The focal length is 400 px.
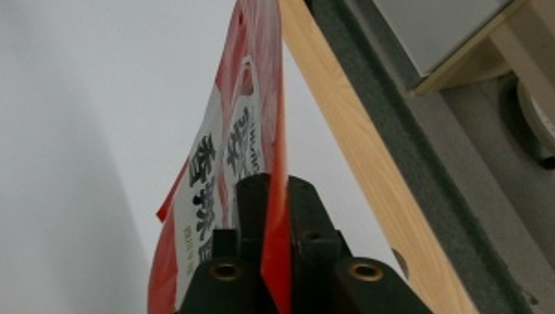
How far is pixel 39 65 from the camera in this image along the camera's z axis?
1.223 ft

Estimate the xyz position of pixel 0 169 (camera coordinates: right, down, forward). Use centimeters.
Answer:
(-23.3, 1.0, 31.2)

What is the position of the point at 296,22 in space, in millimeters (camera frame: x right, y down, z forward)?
(25, -190, 584)

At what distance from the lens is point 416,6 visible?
1.511 metres

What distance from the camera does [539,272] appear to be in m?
1.423

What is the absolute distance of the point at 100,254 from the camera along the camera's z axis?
31.4 centimetres

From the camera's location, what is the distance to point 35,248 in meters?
0.295

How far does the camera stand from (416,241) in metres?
0.483

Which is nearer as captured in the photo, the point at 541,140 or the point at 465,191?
the point at 465,191

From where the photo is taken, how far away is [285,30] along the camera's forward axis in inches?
22.30

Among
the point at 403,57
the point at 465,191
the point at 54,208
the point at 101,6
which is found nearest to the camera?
the point at 54,208

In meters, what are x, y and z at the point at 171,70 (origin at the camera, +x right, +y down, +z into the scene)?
(-0.117, -0.095, 0.434)

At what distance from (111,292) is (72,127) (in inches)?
6.23

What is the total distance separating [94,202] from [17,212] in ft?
0.199

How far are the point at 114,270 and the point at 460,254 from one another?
4.126 feet

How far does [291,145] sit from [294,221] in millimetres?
365

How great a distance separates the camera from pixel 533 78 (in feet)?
4.215

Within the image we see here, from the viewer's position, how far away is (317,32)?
0.593 m

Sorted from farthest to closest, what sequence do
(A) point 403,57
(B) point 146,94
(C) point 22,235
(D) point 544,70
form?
(A) point 403,57 → (D) point 544,70 → (B) point 146,94 → (C) point 22,235

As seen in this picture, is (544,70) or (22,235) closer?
(22,235)

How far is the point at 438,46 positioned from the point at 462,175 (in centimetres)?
46.4

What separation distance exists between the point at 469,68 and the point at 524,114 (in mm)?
339

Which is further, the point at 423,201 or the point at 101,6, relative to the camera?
the point at 423,201
